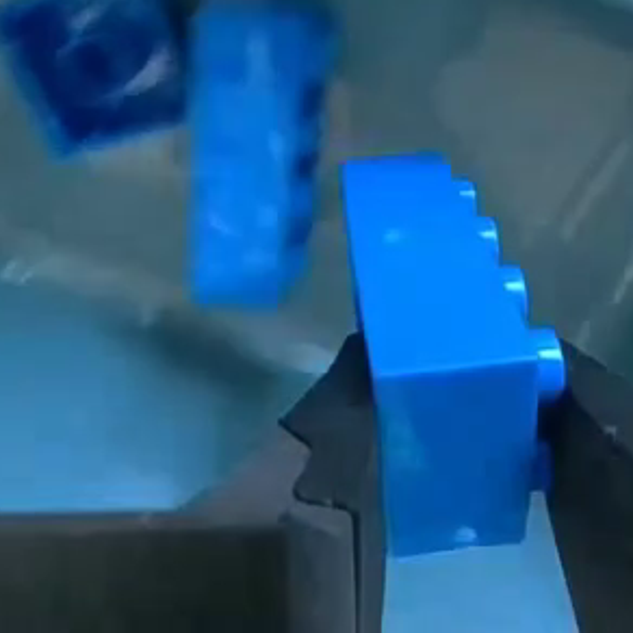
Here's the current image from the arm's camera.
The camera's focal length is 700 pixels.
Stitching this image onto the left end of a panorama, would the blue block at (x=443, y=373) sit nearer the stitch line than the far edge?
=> Yes
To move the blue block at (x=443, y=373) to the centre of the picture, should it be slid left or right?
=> Left
